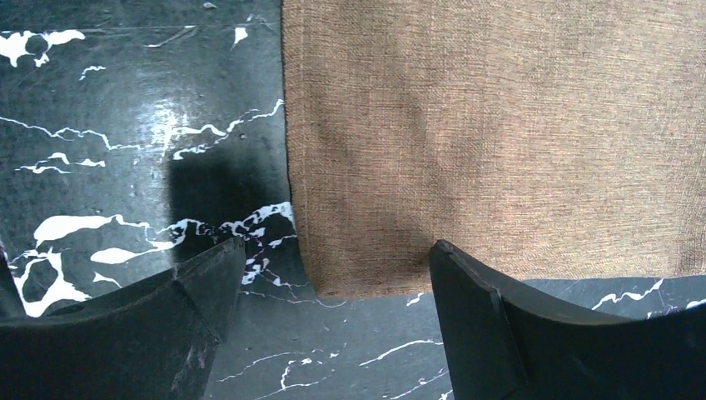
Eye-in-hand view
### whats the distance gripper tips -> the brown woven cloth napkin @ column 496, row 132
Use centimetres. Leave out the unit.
8.6

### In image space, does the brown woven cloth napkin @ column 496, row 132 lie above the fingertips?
yes

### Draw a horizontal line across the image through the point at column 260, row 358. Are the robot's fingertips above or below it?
above

